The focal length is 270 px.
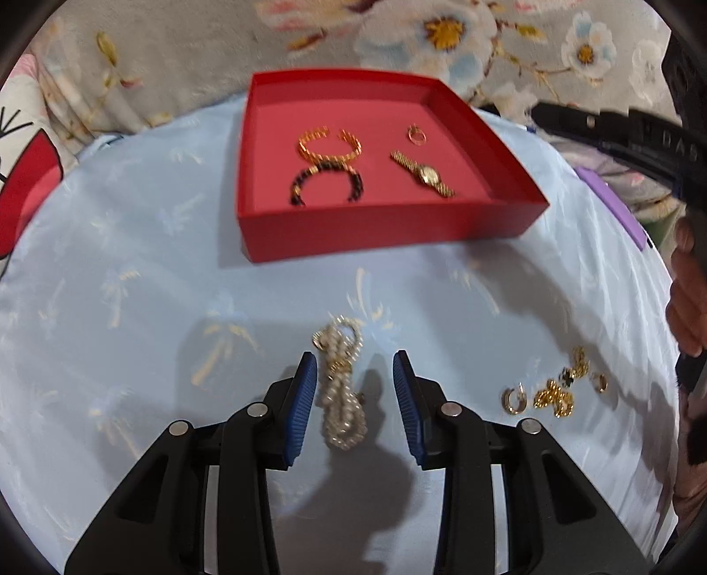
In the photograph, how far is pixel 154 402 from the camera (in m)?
0.108

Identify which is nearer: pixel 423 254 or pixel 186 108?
pixel 423 254

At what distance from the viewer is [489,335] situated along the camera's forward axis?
163mm

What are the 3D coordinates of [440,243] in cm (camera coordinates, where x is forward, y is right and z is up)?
(20.2, 6.8, 3.4)

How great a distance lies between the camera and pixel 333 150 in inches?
9.30

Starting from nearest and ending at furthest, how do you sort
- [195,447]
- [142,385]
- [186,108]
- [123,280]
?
1. [195,447]
2. [142,385]
3. [123,280]
4. [186,108]

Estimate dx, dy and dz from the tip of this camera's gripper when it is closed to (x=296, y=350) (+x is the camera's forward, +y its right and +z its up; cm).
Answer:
(1.1, -3.0, 0.1)

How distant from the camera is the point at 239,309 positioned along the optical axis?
14.9 cm

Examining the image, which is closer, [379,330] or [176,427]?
[176,427]

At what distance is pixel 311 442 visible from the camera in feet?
0.376

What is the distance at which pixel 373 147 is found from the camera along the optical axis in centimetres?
24.7

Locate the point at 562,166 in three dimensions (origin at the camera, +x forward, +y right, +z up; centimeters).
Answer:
(36.7, 39.9, 22.9)

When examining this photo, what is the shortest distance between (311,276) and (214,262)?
6.7 cm

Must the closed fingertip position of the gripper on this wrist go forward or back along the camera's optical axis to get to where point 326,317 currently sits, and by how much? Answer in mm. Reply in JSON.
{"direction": "forward", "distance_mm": 25}

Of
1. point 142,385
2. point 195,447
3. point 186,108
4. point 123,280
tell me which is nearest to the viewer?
point 195,447

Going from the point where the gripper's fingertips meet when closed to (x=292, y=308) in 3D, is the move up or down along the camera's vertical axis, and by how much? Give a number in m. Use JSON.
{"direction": "up", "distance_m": 0.022}

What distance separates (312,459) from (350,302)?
0.302 ft

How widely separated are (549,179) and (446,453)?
16.17 inches

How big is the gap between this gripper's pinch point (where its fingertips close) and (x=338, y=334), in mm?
22

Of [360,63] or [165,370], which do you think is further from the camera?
[360,63]

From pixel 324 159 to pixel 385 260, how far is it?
0.110 meters

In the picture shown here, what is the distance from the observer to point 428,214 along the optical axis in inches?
6.45

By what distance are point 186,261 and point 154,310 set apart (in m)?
0.041

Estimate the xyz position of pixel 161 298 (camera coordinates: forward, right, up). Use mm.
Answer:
(143, -123, -8)

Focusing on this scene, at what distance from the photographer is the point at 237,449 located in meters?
0.057

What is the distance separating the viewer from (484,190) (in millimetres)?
245
